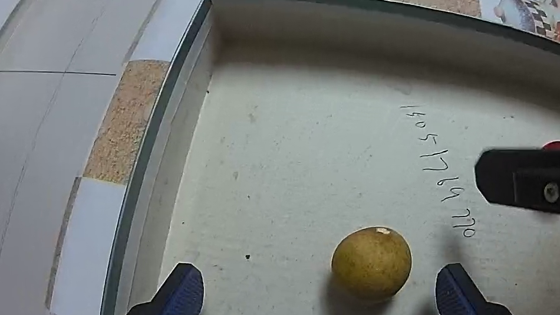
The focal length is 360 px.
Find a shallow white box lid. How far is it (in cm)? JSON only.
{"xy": [316, 134], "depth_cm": 15.2}
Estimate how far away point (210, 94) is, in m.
0.16
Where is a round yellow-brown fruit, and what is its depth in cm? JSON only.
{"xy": [371, 265], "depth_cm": 10.9}
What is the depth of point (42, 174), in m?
0.75
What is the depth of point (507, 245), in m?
0.14
